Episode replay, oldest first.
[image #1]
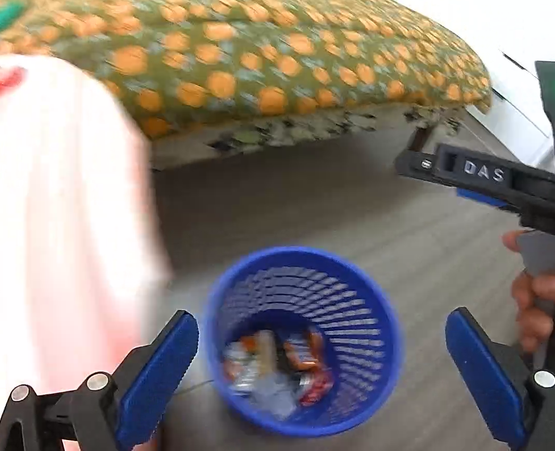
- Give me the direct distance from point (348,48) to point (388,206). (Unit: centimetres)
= 52
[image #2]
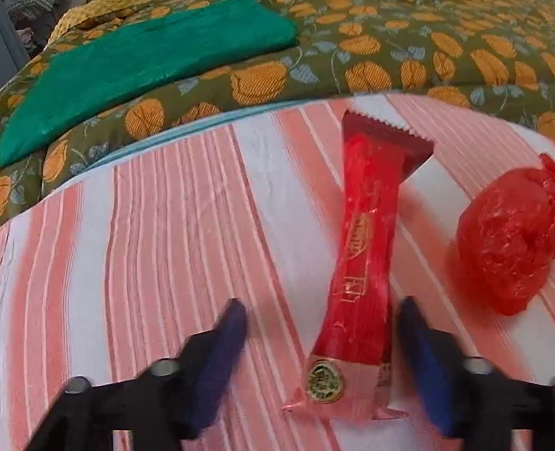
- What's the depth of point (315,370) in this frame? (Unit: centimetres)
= 9
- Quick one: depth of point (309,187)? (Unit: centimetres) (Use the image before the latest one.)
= 91
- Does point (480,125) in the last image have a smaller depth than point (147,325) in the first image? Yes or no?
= no
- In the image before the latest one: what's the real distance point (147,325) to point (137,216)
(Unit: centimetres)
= 6
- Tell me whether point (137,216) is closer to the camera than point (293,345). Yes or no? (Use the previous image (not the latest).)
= yes
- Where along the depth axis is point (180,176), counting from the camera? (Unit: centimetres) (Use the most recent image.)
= 18
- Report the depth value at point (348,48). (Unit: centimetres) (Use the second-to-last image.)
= 56
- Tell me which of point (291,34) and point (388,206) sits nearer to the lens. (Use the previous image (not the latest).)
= point (291,34)
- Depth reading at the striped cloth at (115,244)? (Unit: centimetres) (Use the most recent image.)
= 16
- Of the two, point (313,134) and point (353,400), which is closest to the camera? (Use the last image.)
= point (353,400)
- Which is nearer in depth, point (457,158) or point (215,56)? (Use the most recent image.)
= point (457,158)
